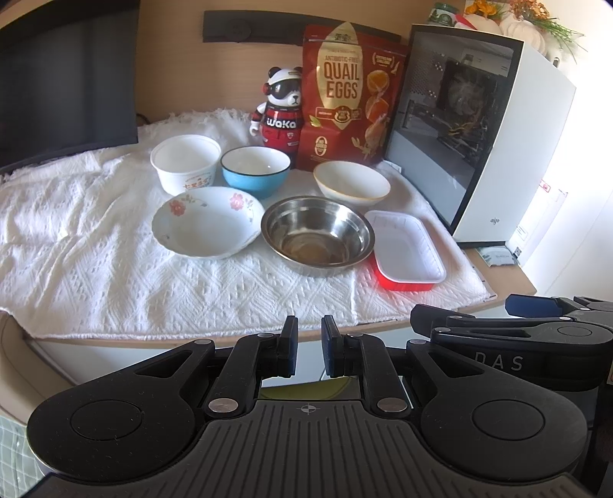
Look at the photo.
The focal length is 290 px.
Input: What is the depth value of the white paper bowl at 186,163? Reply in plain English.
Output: The range from the camera to the white paper bowl at 186,163 is 58.7 cm.
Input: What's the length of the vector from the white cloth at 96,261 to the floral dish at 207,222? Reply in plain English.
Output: The distance from the white cloth at 96,261 to the floral dish at 207,222 is 20.8 cm.
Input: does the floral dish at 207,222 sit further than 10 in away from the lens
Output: Yes
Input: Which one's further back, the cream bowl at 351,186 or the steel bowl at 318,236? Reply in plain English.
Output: Ranking the cream bowl at 351,186 and the steel bowl at 318,236 by depth, the farther comes out as the cream bowl.
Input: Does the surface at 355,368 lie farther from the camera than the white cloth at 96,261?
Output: No
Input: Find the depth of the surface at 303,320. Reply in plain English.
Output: The camera sees the surface at 303,320 at a depth of 36.9 cm.
